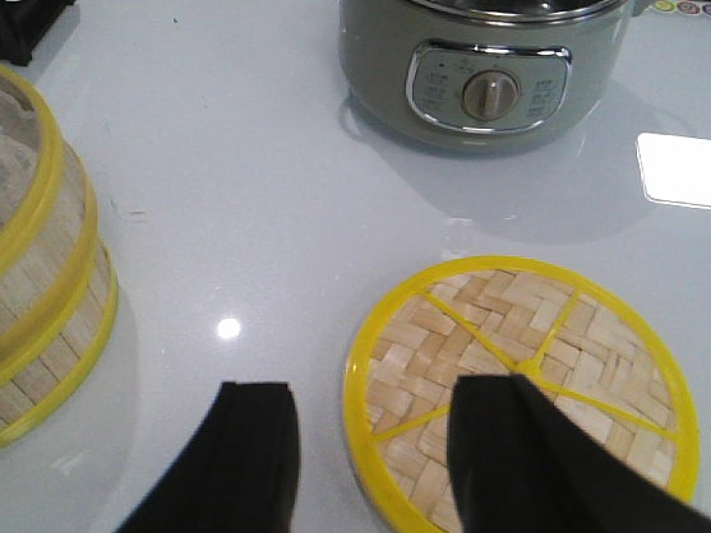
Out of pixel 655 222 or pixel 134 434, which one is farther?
pixel 655 222

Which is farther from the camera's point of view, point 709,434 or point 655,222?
point 655,222

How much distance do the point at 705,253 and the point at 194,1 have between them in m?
0.559

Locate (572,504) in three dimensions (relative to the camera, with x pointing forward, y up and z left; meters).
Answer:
(0.076, -0.029, -0.026)

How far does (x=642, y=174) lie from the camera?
0.544 m

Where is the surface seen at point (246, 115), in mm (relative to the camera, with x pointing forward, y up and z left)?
(576, 139, 99)

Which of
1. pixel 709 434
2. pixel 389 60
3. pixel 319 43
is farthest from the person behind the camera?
pixel 319 43

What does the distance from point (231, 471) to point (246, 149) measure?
1.609ft

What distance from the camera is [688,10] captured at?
69.8 cm

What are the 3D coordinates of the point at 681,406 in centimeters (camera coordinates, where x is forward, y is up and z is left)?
(39.5, -8.7, -20.3)

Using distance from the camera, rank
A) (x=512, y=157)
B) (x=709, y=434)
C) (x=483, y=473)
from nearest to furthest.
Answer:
1. (x=483, y=473)
2. (x=709, y=434)
3. (x=512, y=157)

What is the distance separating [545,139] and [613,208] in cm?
8.0

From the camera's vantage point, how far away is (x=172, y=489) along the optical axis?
8.0cm

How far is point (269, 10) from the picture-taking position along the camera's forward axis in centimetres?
67.6

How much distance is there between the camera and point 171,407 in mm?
407

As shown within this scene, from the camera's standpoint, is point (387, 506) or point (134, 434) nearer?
point (387, 506)

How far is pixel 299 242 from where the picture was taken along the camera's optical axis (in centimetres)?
48.9

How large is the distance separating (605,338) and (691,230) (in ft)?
0.529

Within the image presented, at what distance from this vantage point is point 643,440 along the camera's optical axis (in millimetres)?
376

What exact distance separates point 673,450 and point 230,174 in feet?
1.253

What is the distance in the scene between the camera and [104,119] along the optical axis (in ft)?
1.859

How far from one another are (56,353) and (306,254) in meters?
0.184

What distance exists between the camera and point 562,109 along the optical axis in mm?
494
